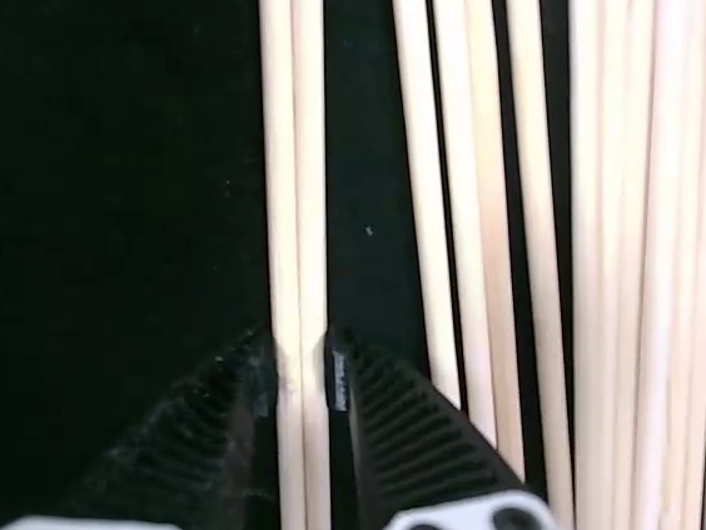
Calculate the distance from pixel column 234, row 272 to pixel column 640, row 396. In centimetres, please. Roughly is fine. Reply in plain English.

The distance of pixel column 234, row 272 from pixel column 640, row 396 is about 10 cm.

Estimate the depth separation of pixel column 447, row 355 relative to pixel column 401, row 499. In centimetres, please. Roughly is fine. Reply in plain English.

The front-to-back separation from pixel column 401, row 499 back to pixel column 447, row 355 is 4 cm.

Let me know the depth of pixel column 16, row 285. In centimetres, please. Roughly is fine. Reply in plain English.

By my estimate, pixel column 16, row 285 is 11 cm from the camera.

Distance from camera: which is greater, pixel column 368, row 140 or pixel column 696, row 425? Reply in plain English.

Given pixel column 368, row 140 and pixel column 696, row 425, the farther one from the lens is pixel column 696, row 425.

Estimate how far from the lens pixel column 234, row 272 is. In centimetres, please. Roughly is fine. Reply in plain English.

The distance from the camera to pixel column 234, row 272 is 12 cm.

What's the distance from my viewpoint to pixel column 640, row 396? In centimetres, please. Roughly is fine. Reply in plain English.

From the lens, pixel column 640, row 396 is about 14 cm away.

How far apart are pixel column 401, row 499 and pixel column 368, row 140 in real space, point to point? In centimetres, please. Roughly is fine. Reply in plain English.

In the real scene, pixel column 401, row 499 and pixel column 368, row 140 are separated by 7 cm, point to point.

